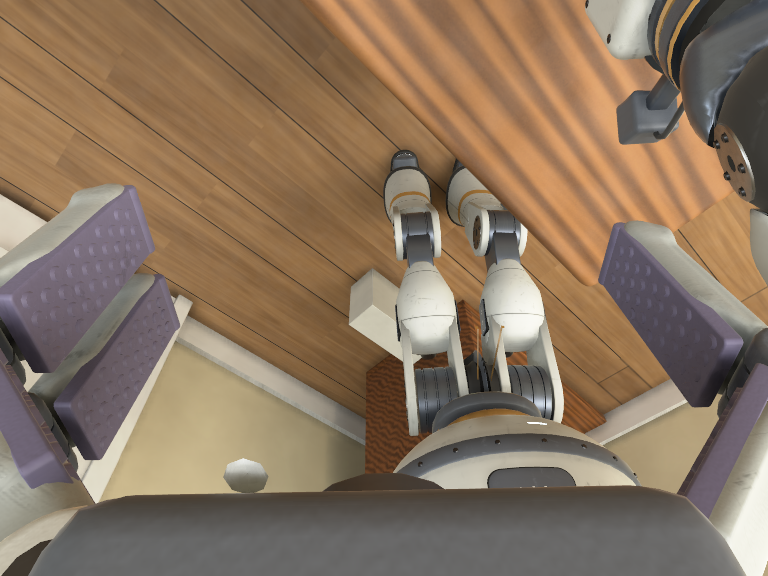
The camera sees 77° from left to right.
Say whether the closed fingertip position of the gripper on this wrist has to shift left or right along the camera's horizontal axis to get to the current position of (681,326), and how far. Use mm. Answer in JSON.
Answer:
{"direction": "right", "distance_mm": 62}

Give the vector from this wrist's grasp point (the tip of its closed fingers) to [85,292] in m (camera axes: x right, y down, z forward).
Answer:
(-0.061, 0.010, -0.033)

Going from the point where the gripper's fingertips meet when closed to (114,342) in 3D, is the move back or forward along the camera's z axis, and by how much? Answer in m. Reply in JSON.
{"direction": "back", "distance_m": 0.022}

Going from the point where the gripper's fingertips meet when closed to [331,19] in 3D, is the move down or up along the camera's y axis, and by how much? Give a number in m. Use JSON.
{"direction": "up", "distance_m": 0.198}

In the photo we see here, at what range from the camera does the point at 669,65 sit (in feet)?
0.663

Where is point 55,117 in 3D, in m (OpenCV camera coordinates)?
(-0.808, -0.419, 1.196)

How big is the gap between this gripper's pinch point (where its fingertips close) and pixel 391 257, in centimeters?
133.2

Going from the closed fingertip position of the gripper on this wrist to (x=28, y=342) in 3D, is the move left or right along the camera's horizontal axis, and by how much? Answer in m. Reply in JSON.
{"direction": "left", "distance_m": 0.063}

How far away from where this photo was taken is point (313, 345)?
5.489 feet

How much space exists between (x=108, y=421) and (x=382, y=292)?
132.3cm

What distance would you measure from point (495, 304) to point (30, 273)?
2.547ft

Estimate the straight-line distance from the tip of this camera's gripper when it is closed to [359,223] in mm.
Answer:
1272

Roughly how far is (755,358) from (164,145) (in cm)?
136.9

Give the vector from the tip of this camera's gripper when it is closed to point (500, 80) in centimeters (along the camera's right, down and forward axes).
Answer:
(9.7, -16.3, 27.0)

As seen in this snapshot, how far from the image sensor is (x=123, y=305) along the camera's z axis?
0.121 metres

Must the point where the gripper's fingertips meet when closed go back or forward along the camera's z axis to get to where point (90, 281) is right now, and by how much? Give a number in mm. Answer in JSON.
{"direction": "back", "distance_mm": 31}

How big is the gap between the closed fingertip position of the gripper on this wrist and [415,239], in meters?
0.787

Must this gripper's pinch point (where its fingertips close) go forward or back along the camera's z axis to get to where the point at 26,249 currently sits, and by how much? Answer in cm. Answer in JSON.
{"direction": "back", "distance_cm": 4.1}

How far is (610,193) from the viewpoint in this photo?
0.467 m

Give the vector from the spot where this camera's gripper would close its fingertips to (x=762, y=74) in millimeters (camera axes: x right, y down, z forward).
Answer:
(117, -57, 18)
